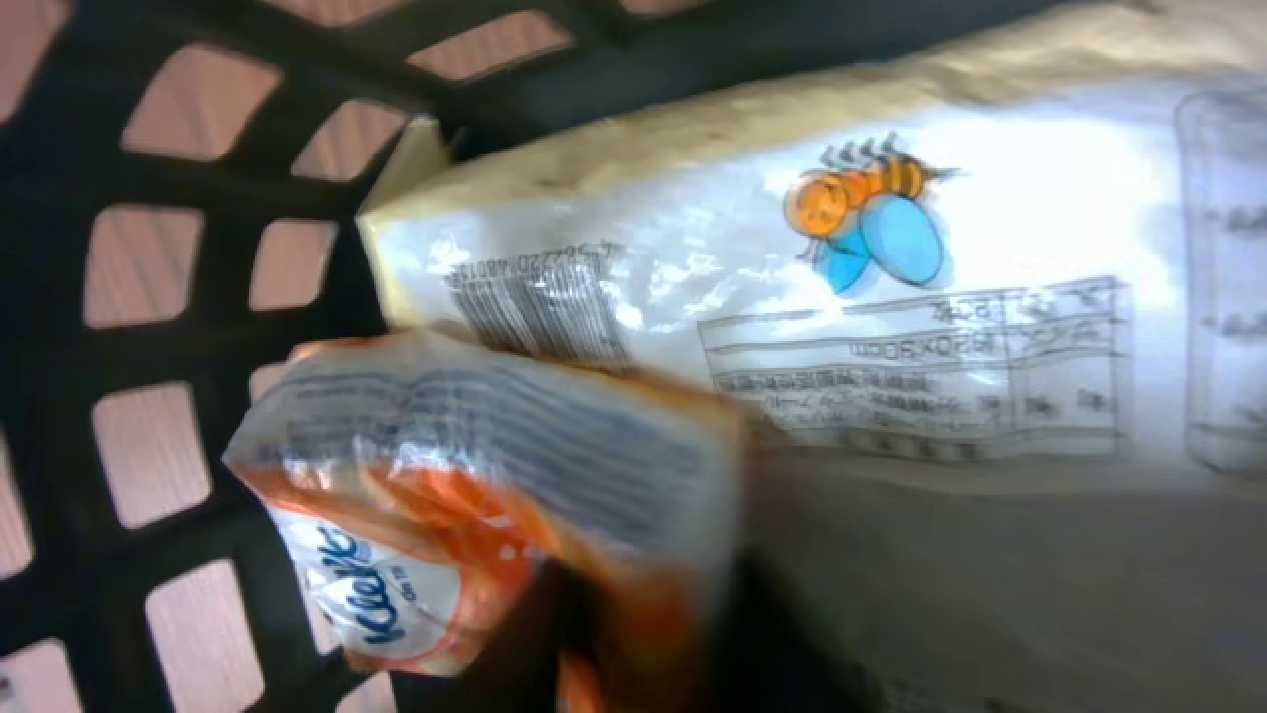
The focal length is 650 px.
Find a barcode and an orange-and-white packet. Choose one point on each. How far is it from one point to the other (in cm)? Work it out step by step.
Barcode: pixel (531, 305), depth: about 8.5 cm
Orange-and-white packet: pixel (466, 498), depth: about 8.4 cm
Gap across the image: about 2.7 cm
Depth gap = 8.5 - 8.4 = 0.1 cm
Total distance = sqrt(gap across the image^2 + depth gap^2) = sqrt(2.7^2 + 0.1^2) = 2.7 cm
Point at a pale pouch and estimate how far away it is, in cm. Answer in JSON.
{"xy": [931, 337], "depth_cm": 6.7}
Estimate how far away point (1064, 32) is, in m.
0.064
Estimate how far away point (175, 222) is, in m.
0.090
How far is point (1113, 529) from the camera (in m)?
0.068
